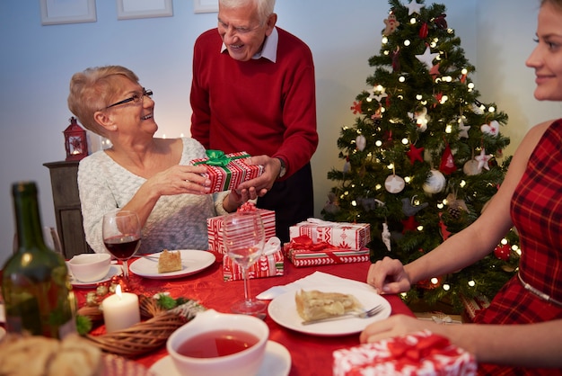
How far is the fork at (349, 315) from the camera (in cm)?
103.7
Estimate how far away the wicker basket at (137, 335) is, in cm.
92.4
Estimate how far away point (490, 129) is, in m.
2.955
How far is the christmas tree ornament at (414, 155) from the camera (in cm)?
304.3
